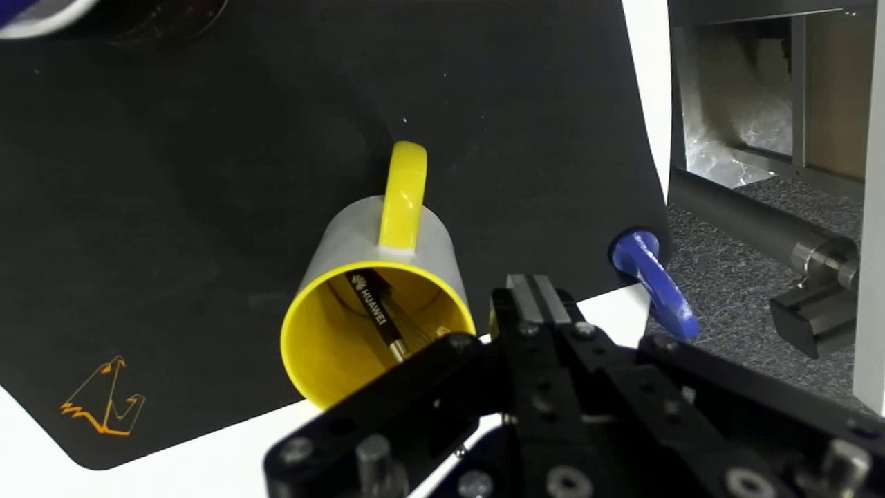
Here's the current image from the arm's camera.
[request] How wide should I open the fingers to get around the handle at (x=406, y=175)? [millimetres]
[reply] Around 15 millimetres.
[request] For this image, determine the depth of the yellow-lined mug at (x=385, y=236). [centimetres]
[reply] Around 20.1 centimetres.
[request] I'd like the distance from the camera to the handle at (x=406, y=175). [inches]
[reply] Around 8.0 inches.
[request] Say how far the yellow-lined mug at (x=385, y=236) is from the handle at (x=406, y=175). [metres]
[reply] Around 0.026 metres.
